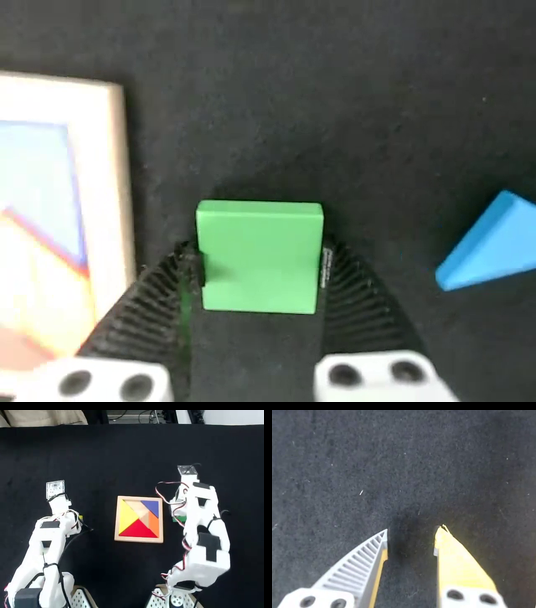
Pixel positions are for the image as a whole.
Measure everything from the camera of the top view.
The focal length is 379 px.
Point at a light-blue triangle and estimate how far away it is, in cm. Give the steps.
Pixel: (489, 243)
Edge pixels: (468, 230), (520, 272)
Size in pixels = √((520 - 468)² + (272 - 230)²) = 67 px
True size ≈ 2.0 cm
Depth = focal length · true size / size in pixels = 379 · 2.0 / 67 = 11.3 cm
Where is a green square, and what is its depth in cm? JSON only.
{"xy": [259, 243], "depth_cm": 11.4}
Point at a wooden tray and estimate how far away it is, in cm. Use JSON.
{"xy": [118, 168], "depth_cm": 11.3}
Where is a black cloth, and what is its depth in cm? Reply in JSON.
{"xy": [335, 101], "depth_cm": 10.8}
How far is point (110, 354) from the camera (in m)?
0.080
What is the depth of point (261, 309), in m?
0.125
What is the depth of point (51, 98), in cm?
10.2
